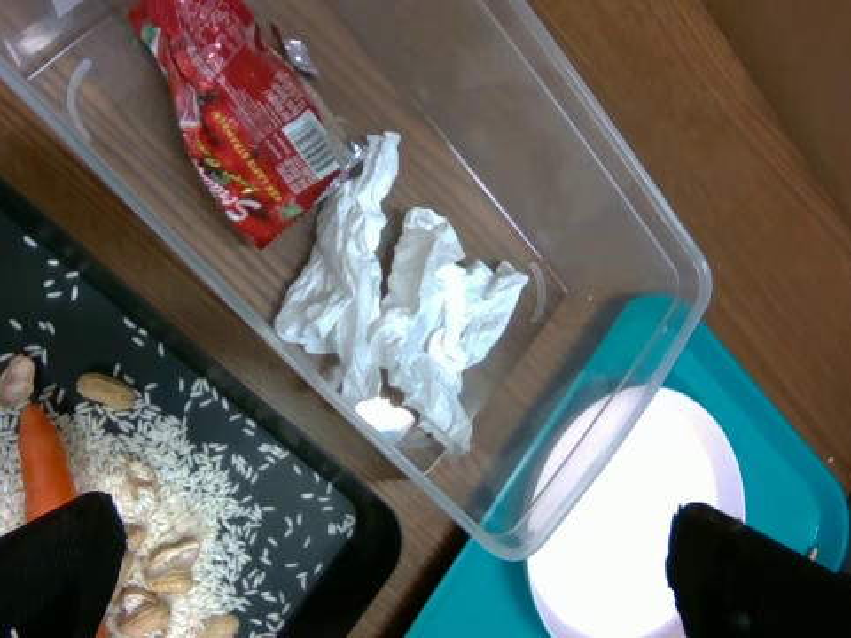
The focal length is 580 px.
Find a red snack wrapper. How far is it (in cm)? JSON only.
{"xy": [256, 135], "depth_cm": 28.1}
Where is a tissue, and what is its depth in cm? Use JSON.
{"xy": [330, 309], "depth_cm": 29.7}
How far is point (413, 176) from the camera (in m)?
0.34
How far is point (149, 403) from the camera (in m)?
0.28
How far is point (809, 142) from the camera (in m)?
0.48
